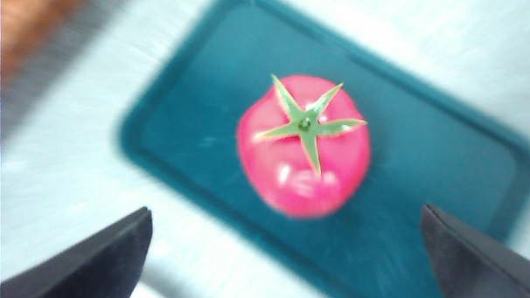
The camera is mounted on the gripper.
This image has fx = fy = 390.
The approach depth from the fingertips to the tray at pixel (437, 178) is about 13 centimeters.
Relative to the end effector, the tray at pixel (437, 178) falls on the right.
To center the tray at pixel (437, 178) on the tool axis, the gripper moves 10 centimeters right and 6 centimeters down.
